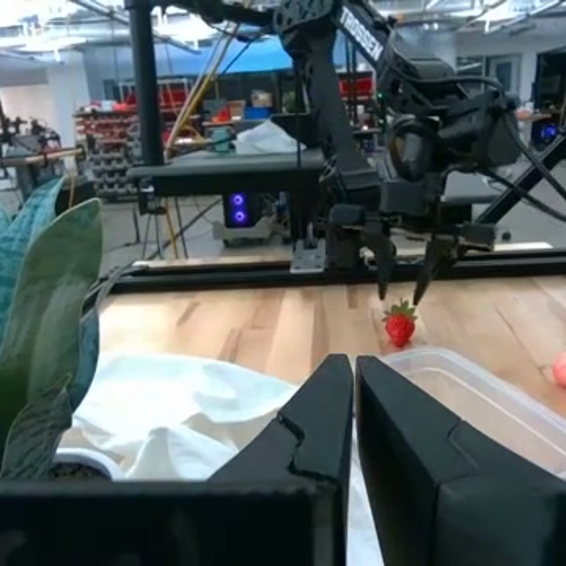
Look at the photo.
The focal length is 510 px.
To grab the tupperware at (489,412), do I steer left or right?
right
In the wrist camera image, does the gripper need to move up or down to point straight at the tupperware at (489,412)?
down
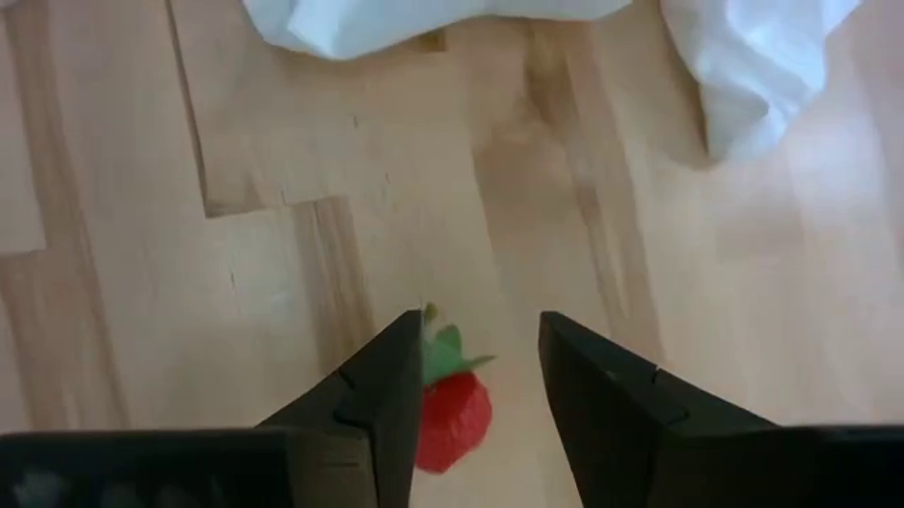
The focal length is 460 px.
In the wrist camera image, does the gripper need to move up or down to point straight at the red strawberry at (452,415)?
down
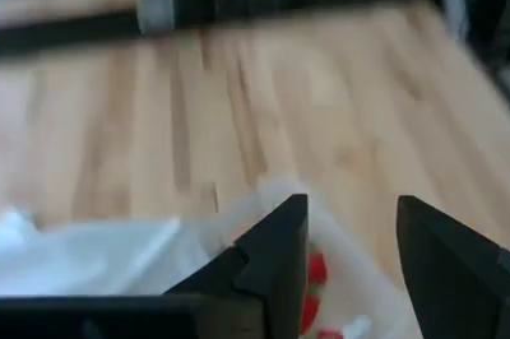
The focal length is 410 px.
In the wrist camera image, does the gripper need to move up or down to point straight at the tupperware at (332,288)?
down
